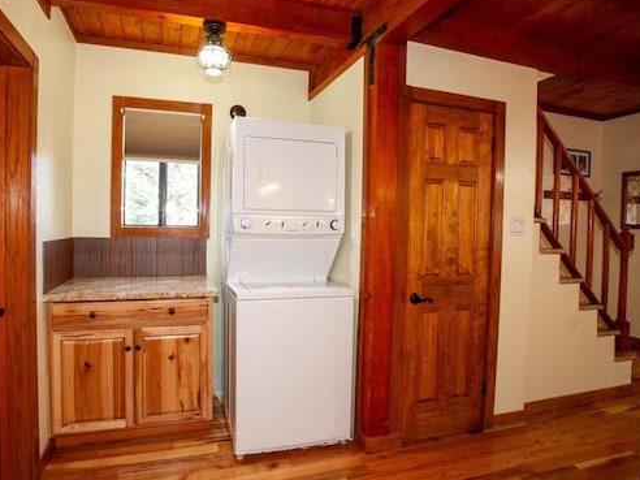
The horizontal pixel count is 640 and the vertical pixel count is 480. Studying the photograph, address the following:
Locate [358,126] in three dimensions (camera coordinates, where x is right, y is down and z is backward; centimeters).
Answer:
(22, -69, -224)

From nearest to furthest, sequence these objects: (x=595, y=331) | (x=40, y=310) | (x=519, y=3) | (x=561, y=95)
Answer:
(x=40, y=310), (x=519, y=3), (x=595, y=331), (x=561, y=95)

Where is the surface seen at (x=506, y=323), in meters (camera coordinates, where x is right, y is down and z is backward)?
(1.21, 0.54, -2.54)

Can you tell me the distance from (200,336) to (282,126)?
1.35 m

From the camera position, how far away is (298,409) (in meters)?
2.10

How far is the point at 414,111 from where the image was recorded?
2203 millimetres

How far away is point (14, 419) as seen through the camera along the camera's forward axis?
1.54 metres

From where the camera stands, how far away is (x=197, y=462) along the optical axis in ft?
6.41

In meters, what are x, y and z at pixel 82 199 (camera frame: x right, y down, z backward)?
(-1.67, -0.28, -2.39)

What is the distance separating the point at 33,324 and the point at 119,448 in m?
0.92

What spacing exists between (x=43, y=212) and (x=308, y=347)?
1599mm

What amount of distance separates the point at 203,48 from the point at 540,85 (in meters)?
2.88

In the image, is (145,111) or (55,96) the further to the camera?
(145,111)

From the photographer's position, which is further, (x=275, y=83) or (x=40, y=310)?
(x=275, y=83)

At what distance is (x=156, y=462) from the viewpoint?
6.30ft

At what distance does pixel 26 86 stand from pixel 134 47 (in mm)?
1152

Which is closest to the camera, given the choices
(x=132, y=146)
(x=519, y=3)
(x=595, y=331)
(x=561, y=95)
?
(x=519, y=3)

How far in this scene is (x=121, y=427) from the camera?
201cm

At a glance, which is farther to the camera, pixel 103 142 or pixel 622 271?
pixel 622 271

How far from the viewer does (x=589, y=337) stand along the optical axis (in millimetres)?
2989

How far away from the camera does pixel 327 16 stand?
7.07ft

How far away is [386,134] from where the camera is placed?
2117 mm

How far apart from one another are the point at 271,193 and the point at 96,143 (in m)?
1.37
